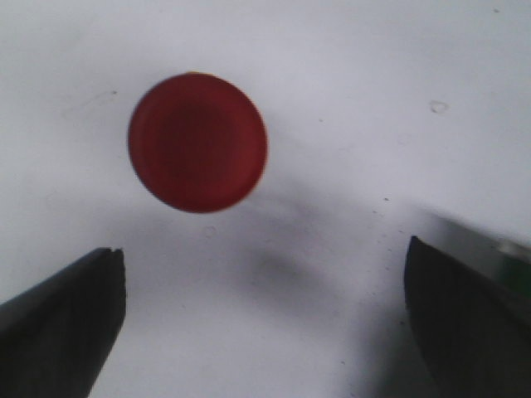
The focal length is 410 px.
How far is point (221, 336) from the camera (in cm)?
19.4
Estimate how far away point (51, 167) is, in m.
0.176
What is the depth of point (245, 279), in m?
0.193
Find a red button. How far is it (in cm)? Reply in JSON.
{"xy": [197, 143], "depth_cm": 10.9}
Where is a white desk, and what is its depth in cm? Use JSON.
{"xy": [373, 99], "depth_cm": 19.3}
